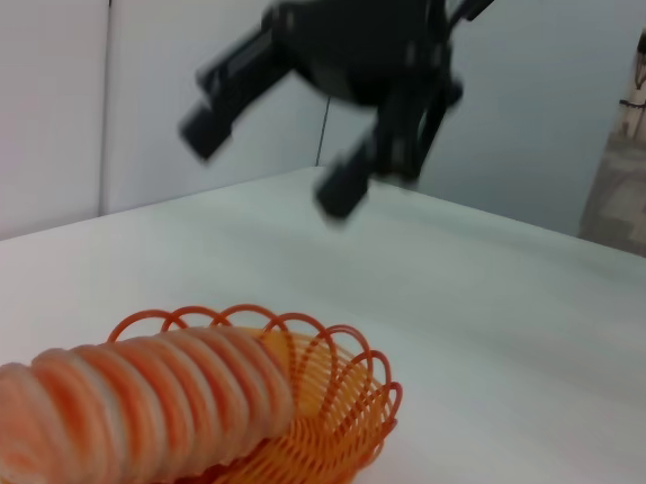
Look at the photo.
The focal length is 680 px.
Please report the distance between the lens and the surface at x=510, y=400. In camera coordinates, the surface at x=510, y=400 has a depth of 400 mm.
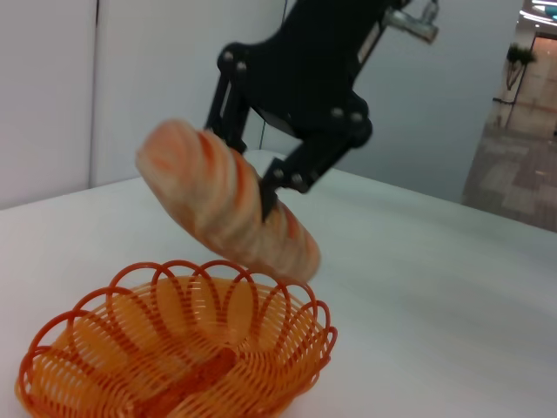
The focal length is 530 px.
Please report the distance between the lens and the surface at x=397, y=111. In camera coordinates, the surface at x=397, y=111 has a depth of 814 mm.
